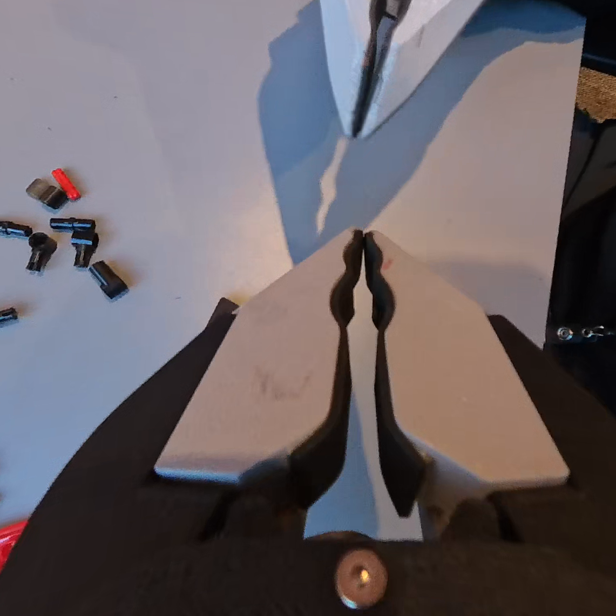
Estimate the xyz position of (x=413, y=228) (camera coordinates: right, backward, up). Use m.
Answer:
(0.058, -0.222, 0.044)

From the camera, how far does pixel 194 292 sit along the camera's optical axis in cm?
20.6

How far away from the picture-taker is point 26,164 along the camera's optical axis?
20.8cm

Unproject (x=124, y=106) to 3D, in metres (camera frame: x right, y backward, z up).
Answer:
(-0.086, -0.216, 0.099)

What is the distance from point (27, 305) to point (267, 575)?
7.27 inches

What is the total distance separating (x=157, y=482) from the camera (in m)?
0.07

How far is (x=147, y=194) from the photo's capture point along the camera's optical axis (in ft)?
0.69

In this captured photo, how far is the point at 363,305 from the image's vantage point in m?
0.21

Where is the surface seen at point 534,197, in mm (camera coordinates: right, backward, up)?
(133, -232, 65)

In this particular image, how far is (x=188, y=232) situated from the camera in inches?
8.28

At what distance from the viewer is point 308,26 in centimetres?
23.5

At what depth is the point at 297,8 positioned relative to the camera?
0.774 feet

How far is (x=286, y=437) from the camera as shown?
0.239ft

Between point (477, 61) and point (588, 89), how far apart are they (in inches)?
45.85
